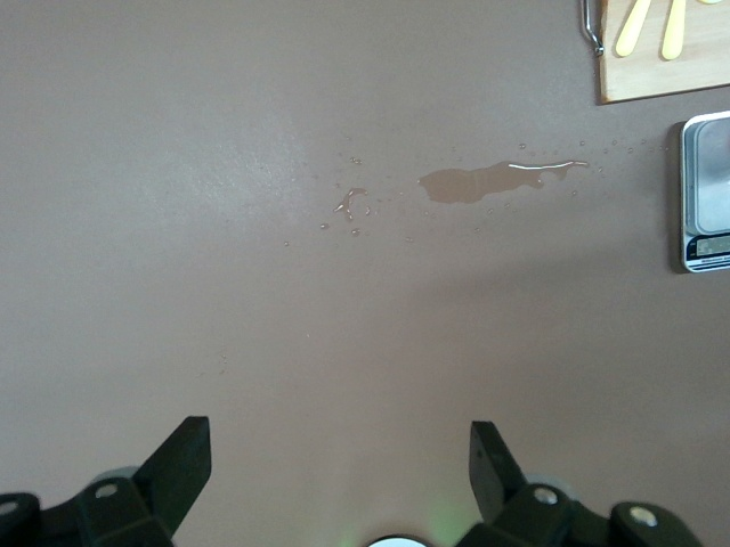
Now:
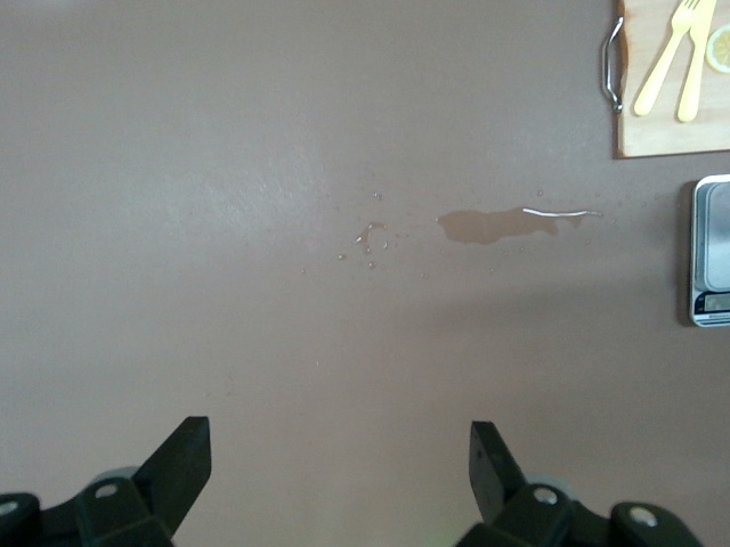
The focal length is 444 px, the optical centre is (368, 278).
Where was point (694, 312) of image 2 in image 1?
[686, 258]
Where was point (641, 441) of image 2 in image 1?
[638, 391]
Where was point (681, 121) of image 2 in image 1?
[666, 59]
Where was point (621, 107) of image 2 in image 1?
[602, 49]
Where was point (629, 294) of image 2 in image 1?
[619, 244]
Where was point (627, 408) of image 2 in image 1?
[623, 360]
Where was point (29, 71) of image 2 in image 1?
out of view
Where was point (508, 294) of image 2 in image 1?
[496, 253]
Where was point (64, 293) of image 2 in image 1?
[47, 283]
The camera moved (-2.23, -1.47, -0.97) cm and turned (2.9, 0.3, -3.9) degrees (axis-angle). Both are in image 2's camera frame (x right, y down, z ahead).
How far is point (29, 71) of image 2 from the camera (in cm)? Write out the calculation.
Same point in image 1: out of view, so can't triangulate
Depth ≈ 58.0 cm
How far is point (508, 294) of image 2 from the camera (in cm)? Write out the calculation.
Same point in image 1: (496, 253)
Lens distortion: small
Without the rotation = (496, 253) rotated by (-2.9, -0.3, 3.9) degrees = (494, 284)
Parallax in x = 494 - 508 = -14 px
Pixels from centre = 494 - 368 = 126 px
Depth = (focal length × move right - pixels from centre × move ahead) / parallax = (444 × (-2.23) - 126 × (-0.97)) / (-14) = (-990.12 - (-122.22)) / (-14) = -867.9 / (-14) = 62.0 cm
